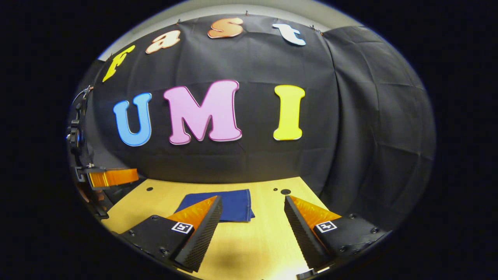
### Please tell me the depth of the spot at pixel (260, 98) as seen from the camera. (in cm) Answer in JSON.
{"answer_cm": 54.6}

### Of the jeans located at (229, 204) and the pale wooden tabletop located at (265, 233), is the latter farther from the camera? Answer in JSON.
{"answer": false}

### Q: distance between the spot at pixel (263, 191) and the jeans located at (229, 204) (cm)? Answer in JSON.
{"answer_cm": 21.2}

